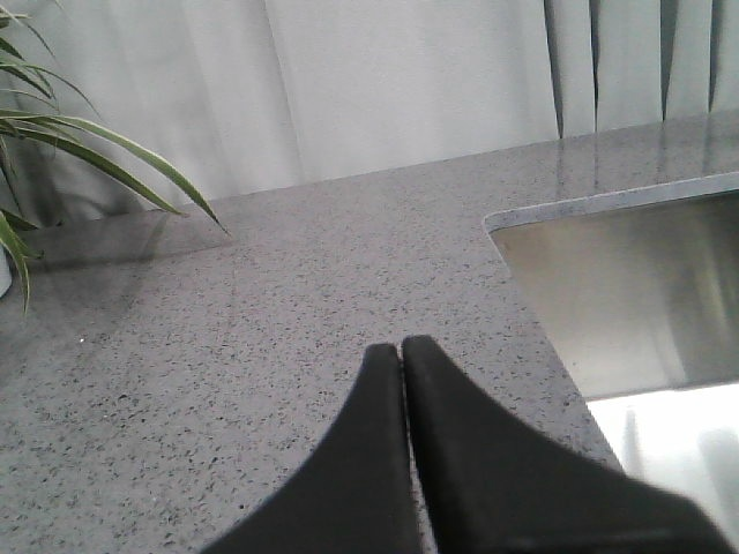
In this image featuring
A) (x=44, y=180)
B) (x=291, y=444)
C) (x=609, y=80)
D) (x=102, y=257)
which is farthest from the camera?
(x=44, y=180)

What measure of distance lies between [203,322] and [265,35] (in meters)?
0.329

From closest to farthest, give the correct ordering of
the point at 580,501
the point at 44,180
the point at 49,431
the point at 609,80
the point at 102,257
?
1. the point at 580,501
2. the point at 49,431
3. the point at 102,257
4. the point at 609,80
5. the point at 44,180

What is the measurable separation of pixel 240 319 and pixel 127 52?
37.0cm

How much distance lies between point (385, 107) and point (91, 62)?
12.44 inches

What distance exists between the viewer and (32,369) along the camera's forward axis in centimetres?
37.7

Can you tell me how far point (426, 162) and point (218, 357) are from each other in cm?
36.7

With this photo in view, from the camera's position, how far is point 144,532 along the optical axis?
23.8 cm

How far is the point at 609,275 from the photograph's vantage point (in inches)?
17.66

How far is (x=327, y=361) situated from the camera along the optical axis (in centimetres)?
32.4

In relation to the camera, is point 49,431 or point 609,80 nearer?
point 49,431

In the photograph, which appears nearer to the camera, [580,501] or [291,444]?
[580,501]

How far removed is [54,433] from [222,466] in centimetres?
11.2

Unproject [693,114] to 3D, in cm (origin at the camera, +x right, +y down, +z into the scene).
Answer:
(35.5, -14.4, 60.5)

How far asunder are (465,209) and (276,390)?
255 mm

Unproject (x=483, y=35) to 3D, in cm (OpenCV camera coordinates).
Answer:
(12.7, -21.9, 57.9)

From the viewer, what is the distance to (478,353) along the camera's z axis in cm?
30.6

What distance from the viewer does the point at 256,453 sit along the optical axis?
268 millimetres

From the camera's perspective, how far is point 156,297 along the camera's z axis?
44.7 cm

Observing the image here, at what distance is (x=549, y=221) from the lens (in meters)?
0.471

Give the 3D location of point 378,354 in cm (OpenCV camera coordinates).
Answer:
(0.4, 2.1, 11.1)

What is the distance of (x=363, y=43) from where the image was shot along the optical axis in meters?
0.584

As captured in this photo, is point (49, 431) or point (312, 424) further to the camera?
point (49, 431)
